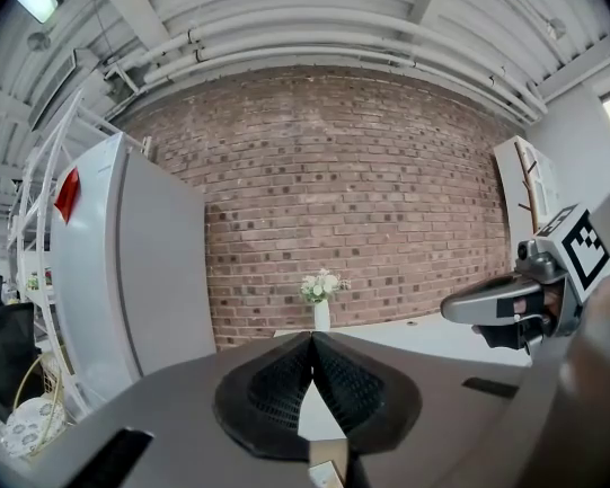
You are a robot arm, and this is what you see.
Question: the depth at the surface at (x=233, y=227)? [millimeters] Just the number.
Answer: 888

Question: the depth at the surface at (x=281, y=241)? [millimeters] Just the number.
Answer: 880

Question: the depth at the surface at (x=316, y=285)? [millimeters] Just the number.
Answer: 695

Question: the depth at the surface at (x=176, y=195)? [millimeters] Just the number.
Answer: 598

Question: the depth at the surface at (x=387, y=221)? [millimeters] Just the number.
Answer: 877

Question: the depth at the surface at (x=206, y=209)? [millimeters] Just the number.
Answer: 897

